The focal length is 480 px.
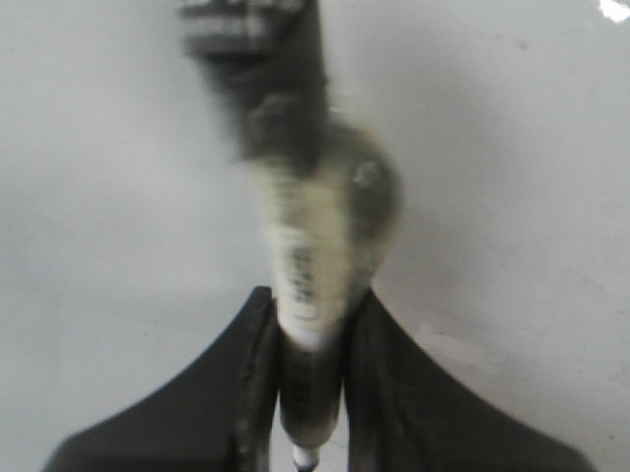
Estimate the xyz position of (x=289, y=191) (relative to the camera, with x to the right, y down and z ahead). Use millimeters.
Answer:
(-5, -4, 84)

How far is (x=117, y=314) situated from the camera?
0.137 meters

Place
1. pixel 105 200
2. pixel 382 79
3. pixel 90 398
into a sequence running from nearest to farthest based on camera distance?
pixel 382 79
pixel 105 200
pixel 90 398

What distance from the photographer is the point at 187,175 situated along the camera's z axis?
0.369ft

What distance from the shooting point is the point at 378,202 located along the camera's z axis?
0.099m

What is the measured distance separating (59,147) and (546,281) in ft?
0.386

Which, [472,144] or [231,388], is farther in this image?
[472,144]

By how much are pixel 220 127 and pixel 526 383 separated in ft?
0.331

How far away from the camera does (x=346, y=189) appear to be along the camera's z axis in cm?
8.6

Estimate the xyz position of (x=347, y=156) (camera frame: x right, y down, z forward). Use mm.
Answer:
(6, -10, 85)

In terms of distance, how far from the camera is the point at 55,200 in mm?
121

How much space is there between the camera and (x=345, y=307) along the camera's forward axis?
3.83 inches

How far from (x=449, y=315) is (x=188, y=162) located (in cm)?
7.3

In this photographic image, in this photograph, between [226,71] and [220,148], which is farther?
[220,148]

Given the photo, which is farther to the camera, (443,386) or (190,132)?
(190,132)

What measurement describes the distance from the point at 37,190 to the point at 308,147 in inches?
3.13

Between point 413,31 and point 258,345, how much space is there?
0.065 meters

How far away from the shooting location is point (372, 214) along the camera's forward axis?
0.318 ft

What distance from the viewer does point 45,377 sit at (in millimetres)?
155

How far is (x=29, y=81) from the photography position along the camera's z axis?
107 mm

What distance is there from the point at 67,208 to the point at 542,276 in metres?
0.116

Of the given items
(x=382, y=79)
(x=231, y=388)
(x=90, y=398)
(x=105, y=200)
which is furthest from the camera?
(x=90, y=398)

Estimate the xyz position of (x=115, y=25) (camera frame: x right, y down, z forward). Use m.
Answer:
(-0.041, -0.038, 0.099)
